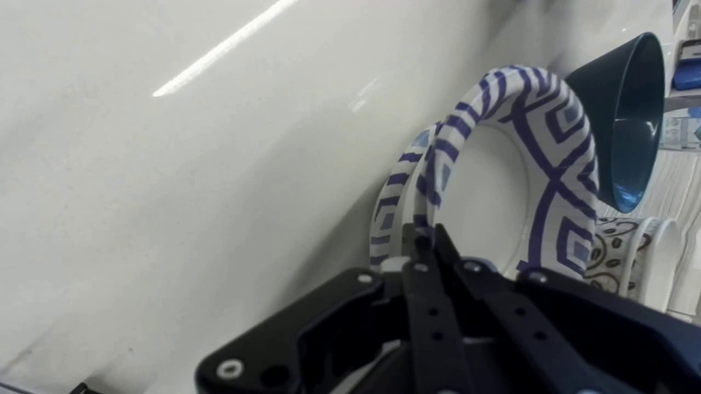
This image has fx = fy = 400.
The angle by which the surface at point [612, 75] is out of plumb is 27 deg.
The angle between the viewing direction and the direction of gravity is 42 deg.
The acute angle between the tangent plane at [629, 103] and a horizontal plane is 61 deg.
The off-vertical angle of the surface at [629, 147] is 38 deg.
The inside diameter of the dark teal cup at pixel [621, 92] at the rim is 15 centimeters.
